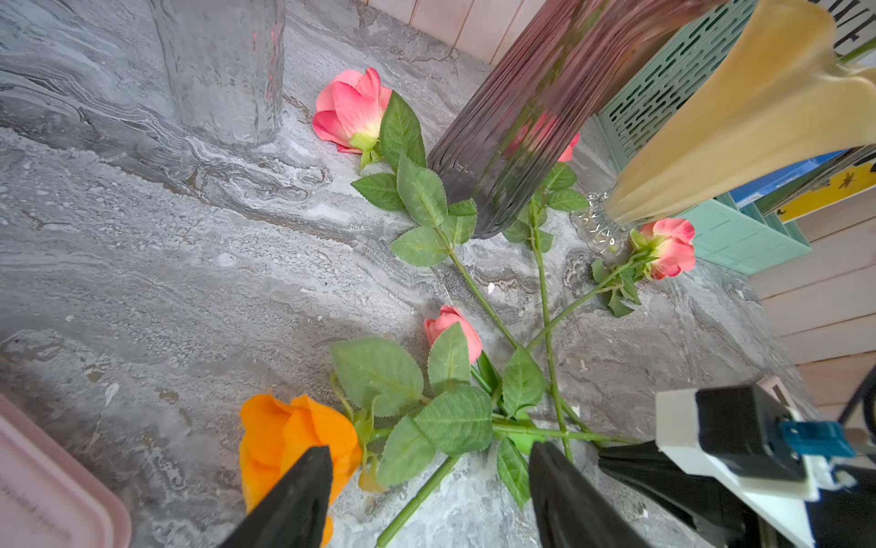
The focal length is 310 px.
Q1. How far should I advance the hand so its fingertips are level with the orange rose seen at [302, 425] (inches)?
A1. Roughly 1.3 in

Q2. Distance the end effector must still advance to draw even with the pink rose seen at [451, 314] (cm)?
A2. Roughly 12.8 cm

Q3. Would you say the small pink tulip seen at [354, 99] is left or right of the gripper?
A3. Left

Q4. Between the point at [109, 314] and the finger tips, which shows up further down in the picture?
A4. The finger tips

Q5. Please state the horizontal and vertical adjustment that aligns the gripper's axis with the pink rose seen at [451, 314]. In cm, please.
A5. Right: 1.6 cm, down: 3.5 cm

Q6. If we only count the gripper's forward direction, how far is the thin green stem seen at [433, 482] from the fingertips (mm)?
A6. Roughly 56 mm

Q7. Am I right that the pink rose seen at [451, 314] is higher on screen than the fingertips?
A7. Yes

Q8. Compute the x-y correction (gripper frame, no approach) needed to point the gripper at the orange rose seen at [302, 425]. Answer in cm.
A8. Left: 5.7 cm, down: 2.8 cm

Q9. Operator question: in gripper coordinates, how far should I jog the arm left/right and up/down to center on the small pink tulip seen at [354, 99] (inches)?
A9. Left: 2.5 in, up: 3.9 in

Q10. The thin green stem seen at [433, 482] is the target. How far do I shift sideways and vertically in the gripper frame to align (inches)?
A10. Right: 0.1 in, down: 4.1 in

